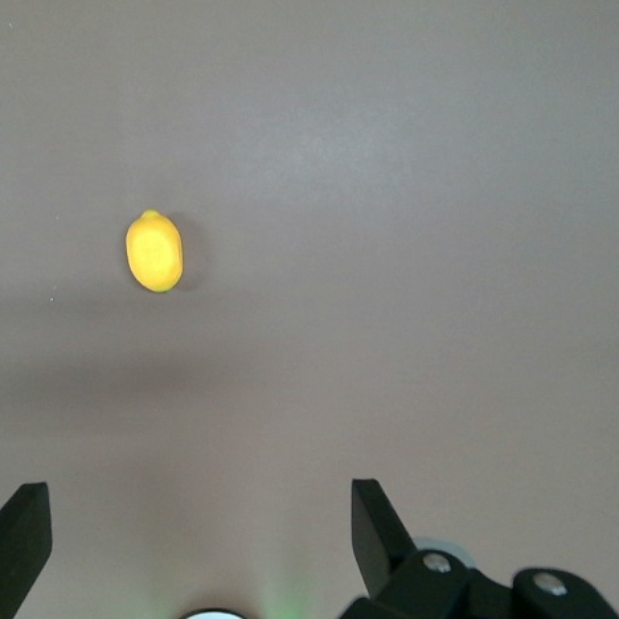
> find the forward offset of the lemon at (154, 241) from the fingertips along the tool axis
roughly 39.3 centimeters
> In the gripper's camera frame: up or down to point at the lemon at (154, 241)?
up
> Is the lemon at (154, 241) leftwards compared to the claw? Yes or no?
yes
